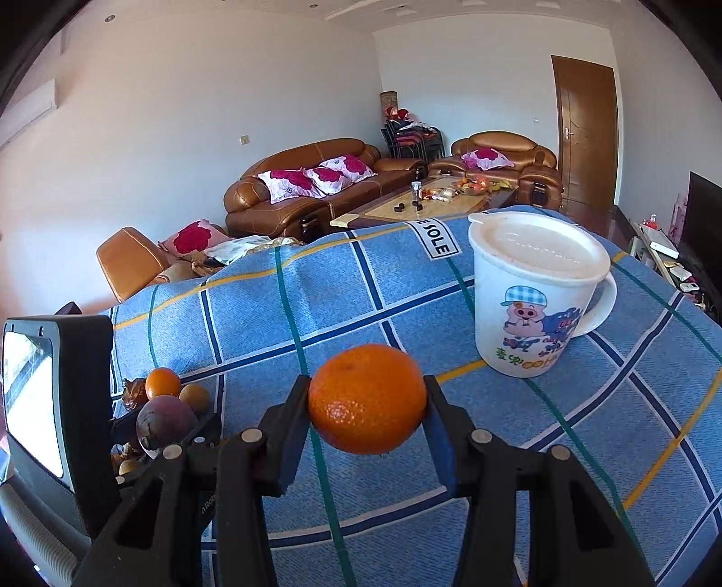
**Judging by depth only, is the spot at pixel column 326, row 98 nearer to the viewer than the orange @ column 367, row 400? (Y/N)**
N

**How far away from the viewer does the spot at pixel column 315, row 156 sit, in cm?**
That's 257 cm.

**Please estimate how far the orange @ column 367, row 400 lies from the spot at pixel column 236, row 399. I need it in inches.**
Around 6 in.

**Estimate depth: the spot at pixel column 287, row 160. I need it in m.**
I'd say 2.37 m.

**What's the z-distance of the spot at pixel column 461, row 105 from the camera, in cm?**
287 cm, roughly.

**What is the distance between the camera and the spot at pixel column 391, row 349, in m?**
Somewhere near 0.11 m.

